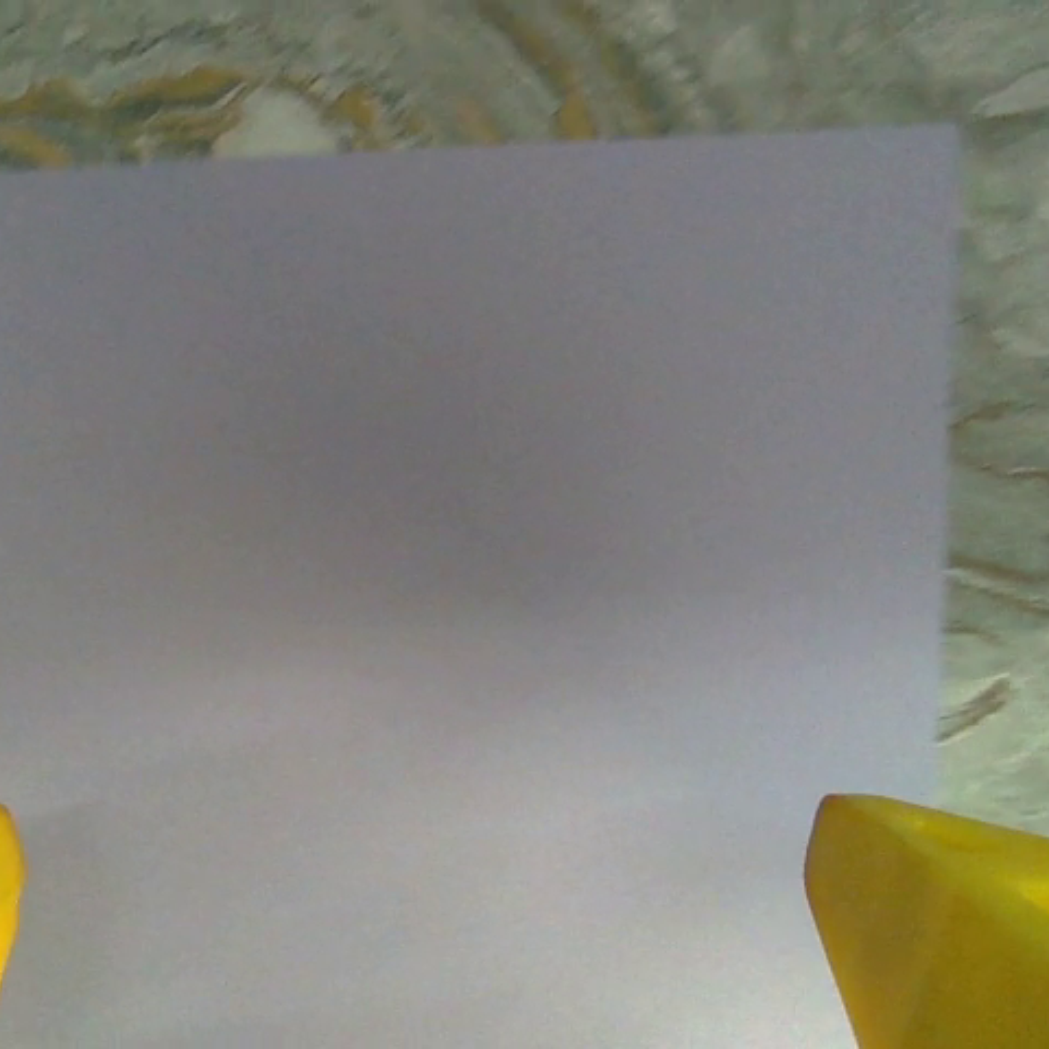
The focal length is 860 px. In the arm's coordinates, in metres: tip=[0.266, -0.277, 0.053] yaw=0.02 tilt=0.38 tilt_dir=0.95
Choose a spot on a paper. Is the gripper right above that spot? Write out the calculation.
Paper: at (403, 556)
Going straight down, the gripper lands at: (351, 721)
Error right in the picture ≈ 0.008 m
Error up in the picture ≈ 0.025 m
Picture right, in the arm's axes = (cos(yaw), sin(yaw)) = (cos(0.02), sin(0.02)) = (1.000, 0.020)
Picture up, in the arm's axes = (-sin(yaw), cos(yaw)) = (-0.020, 1.000)
Move = error right · picture right + error up · picture up = 0.008 · (1.000, 0.020) + 0.025 · (-0.020, 1.000) = (0.007, 0.025) m
New position = tip + move = (0.266, -0.277) + (0.007, 0.025) = (0.273, -0.252) m
Distance to move = √(0.007² + 0.025²) = 0.026 m
Lined up (within 0.02 m)? 0.026 ≥ 0.02, so no
